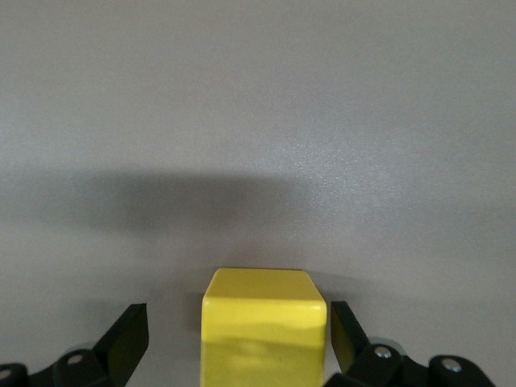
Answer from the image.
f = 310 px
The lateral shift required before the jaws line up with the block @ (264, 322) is 1.2 centimetres right.
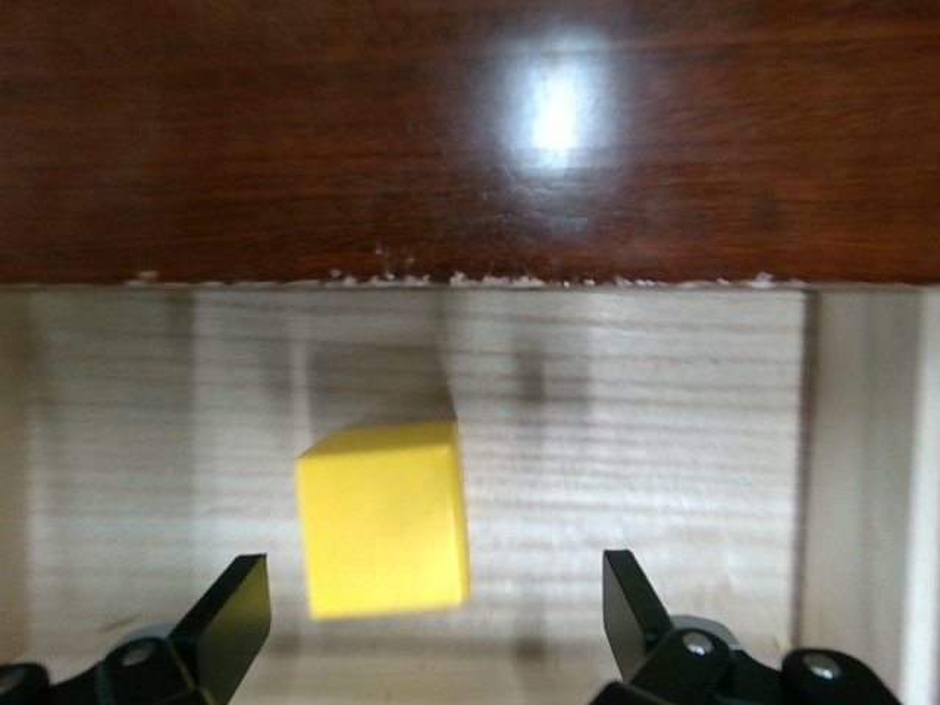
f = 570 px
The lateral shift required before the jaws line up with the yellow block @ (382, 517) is 1.4 centimetres left.
